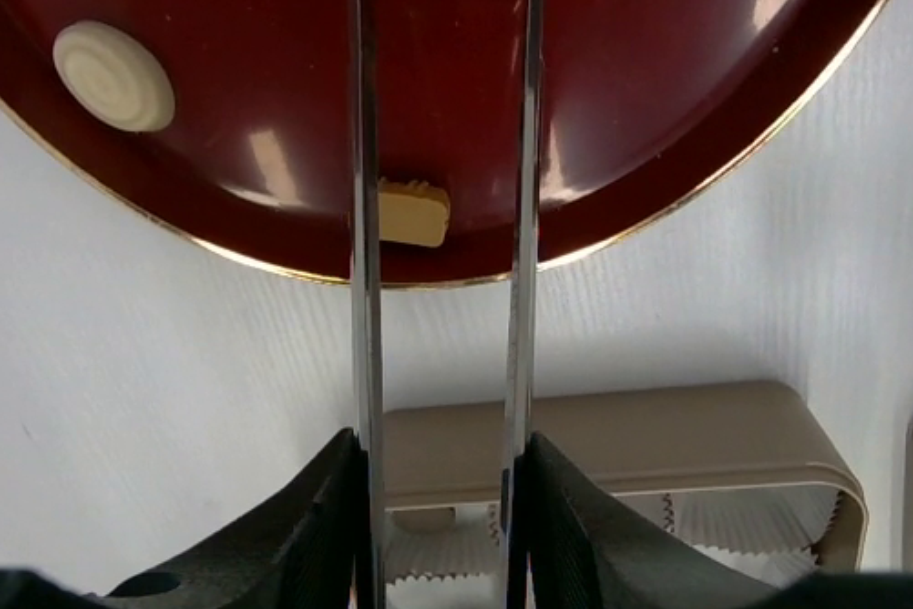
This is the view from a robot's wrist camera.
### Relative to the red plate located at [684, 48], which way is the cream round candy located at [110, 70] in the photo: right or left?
left

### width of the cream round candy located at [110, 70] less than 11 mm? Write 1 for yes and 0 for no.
0

